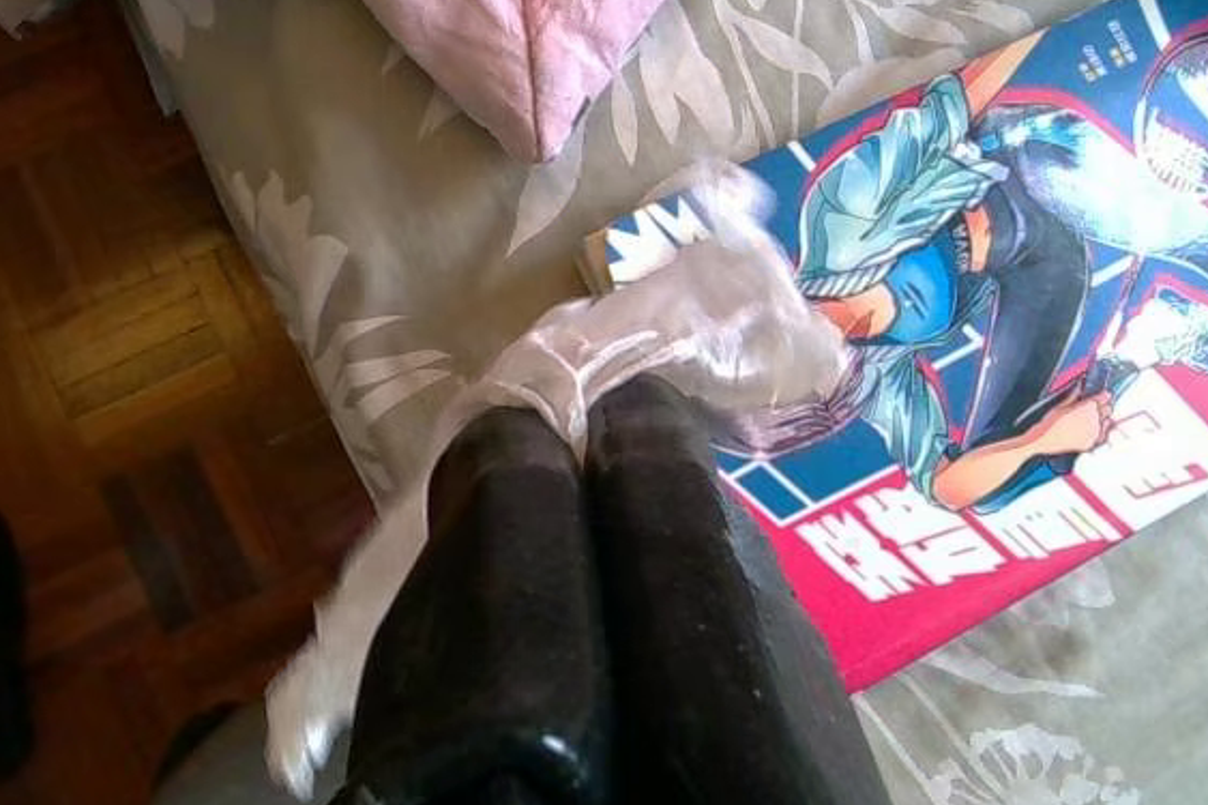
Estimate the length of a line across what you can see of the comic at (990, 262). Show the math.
Actual size ≈ 15.2 cm
Edge pixels: (914, 89), (1115, 542)
Apparent size = √((1115 - 914)² + (542 - 89)²) = 496 px
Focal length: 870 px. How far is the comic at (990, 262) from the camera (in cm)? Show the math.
Depth = focal length × actual size / apparent size = 870 × 15.2 / 496 = 26.7 cm
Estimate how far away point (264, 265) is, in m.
0.308
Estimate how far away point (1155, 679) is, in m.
0.270
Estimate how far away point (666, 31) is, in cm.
26.0
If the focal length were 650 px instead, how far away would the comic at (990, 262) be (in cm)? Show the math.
Depth = focal length × actual size / apparent size = 650 × 15.2 / 496 = 19.9 cm
